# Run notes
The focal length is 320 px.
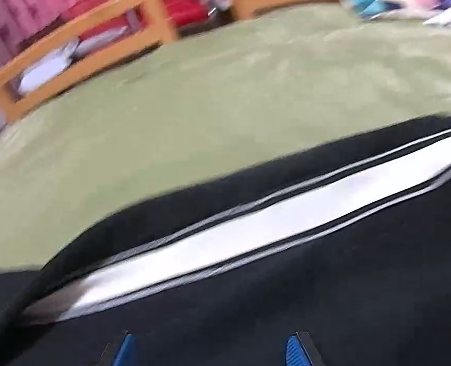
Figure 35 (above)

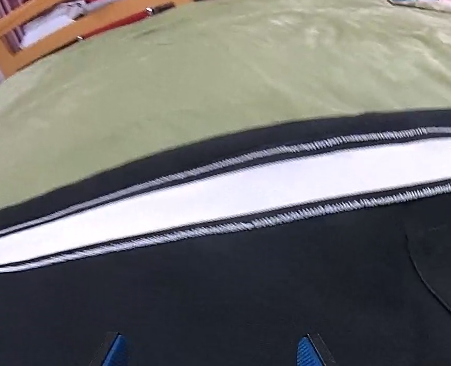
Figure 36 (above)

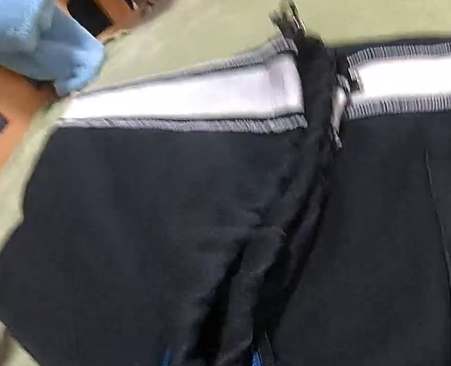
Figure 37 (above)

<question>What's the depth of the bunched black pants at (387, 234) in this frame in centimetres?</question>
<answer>About 12.8 centimetres</answer>
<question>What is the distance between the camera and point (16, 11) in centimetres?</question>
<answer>About 49.6 centimetres</answer>
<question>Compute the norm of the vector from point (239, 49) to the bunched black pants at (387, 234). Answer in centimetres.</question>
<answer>About 29.8 centimetres</answer>
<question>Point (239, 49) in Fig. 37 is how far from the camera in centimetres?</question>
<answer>About 36.0 centimetres</answer>
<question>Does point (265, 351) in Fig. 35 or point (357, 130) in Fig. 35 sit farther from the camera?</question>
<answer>Point (357, 130) in Fig. 35</answer>
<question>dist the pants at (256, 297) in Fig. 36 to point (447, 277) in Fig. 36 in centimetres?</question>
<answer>About 10.0 centimetres</answer>
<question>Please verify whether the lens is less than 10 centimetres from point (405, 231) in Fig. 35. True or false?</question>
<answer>False</answer>
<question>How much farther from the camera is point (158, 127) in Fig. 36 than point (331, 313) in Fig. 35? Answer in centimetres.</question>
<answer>17.1 centimetres</answer>
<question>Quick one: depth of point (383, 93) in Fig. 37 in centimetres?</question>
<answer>About 16.8 centimetres</answer>
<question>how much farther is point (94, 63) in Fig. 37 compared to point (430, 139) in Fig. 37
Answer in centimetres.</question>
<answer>About 53.0 centimetres</answer>
